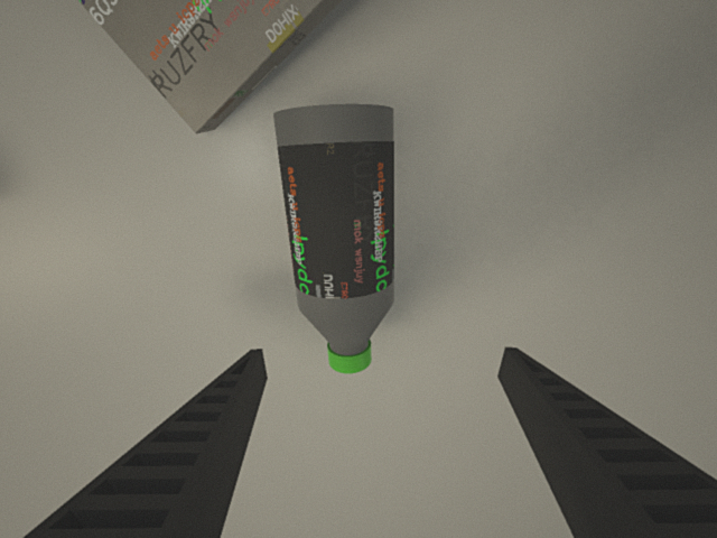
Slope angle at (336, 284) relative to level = 12°
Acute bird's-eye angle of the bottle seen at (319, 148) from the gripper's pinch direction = 88°
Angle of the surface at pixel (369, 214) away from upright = 66°
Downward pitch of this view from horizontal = 68°
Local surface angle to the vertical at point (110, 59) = 90°
